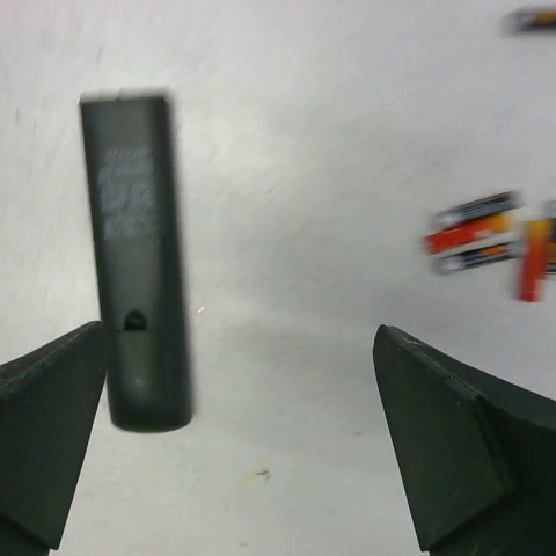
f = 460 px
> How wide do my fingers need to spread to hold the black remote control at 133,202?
4.5 cm
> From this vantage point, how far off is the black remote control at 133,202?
23.9 cm
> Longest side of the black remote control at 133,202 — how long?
18.2 cm
